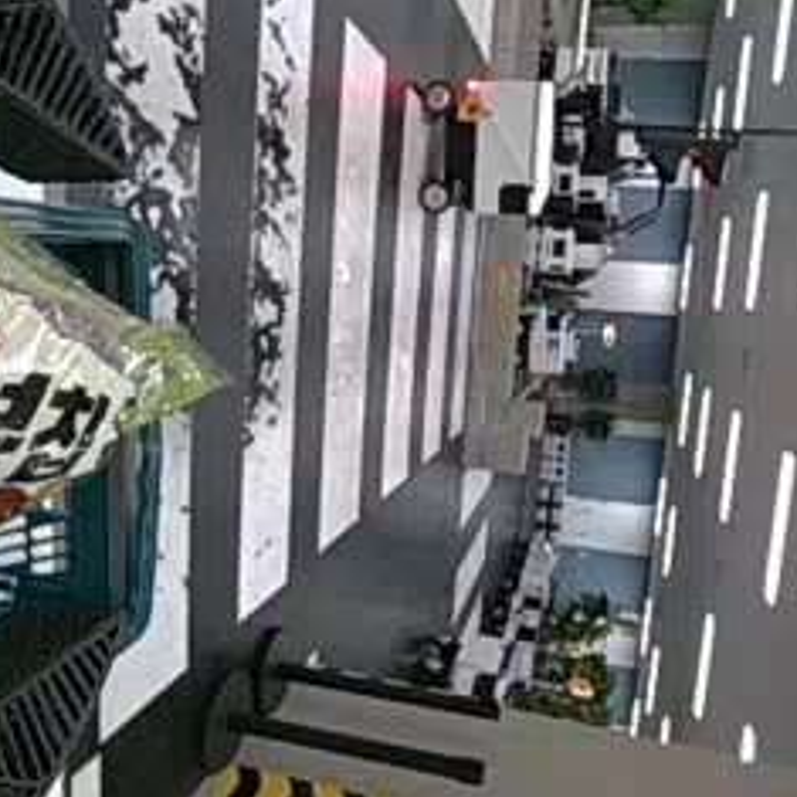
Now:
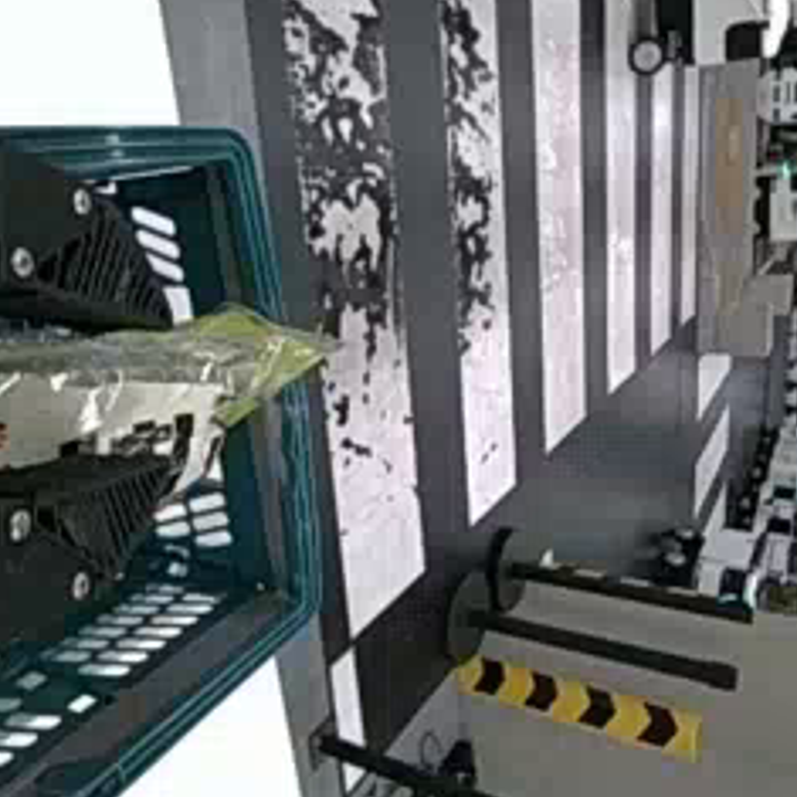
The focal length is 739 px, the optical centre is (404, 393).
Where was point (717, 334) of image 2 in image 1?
[480, 450]
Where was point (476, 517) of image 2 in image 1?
[245, 613]
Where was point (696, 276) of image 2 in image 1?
[465, 395]
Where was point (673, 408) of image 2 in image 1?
[439, 516]
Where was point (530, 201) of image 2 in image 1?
[323, 310]
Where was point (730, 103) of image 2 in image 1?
[502, 248]
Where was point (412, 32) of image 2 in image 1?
[227, 140]
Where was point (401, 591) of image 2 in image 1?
[160, 691]
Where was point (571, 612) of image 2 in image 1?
[332, 713]
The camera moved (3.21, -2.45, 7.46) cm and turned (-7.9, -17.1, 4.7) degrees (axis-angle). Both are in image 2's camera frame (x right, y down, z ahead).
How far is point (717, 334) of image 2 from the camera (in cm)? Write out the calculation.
Match in image 1: (480, 450)
Lens distortion: small
With the camera's turn undone = (480, 450) rotated by (7.9, 17.1, -4.7) degrees = (718, 331)
Disparity in y = 331 - 334 = -3 px, too small to triangulate
Depth ≈ 612.1 cm
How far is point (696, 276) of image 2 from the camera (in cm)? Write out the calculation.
Match in image 1: (465, 395)
Lens distortion: small
With the camera's turn undone = (465, 395) rotated by (7.9, 17.1, -4.7) degrees = (697, 273)
Disparity in y = 273 - 276 = -3 px, too small to triangulate
Depth ≈ 583.8 cm
